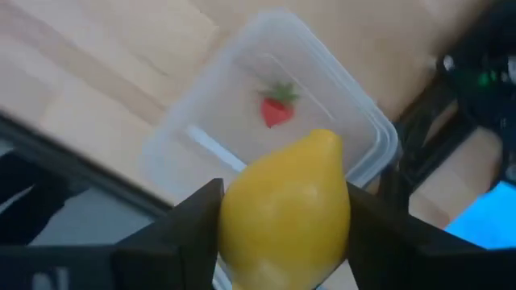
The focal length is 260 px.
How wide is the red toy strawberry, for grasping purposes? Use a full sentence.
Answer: In reality, the red toy strawberry is 4.0 cm wide.
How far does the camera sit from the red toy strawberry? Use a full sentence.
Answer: The red toy strawberry has a depth from the camera of 27.0 cm.
